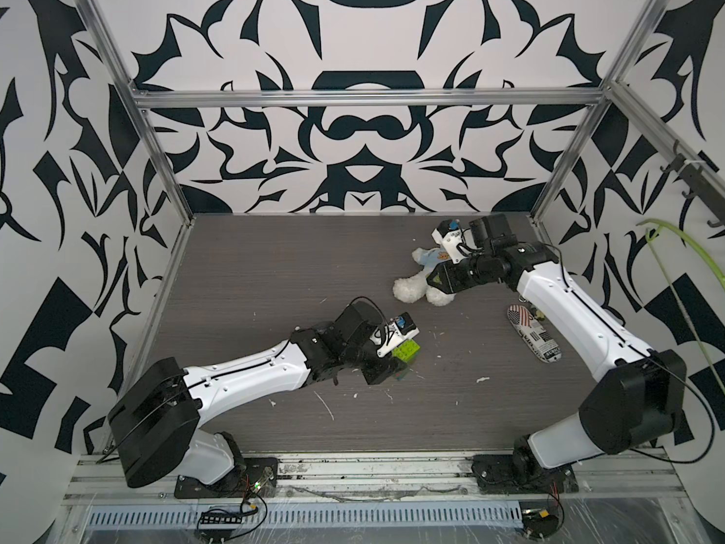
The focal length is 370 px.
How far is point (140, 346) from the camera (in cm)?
98.8
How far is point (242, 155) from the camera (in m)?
1.100
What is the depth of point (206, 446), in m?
0.560
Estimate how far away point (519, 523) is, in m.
0.713
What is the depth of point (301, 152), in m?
1.096
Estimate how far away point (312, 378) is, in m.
0.586
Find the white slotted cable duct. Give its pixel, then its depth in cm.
(395, 512), 72.0 cm
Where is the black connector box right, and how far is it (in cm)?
(536, 522), 73.8 cm
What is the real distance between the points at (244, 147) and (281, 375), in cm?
75.5
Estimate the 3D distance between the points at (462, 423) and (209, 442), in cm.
54.3
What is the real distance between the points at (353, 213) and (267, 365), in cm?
81.8
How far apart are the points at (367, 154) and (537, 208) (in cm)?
61.6
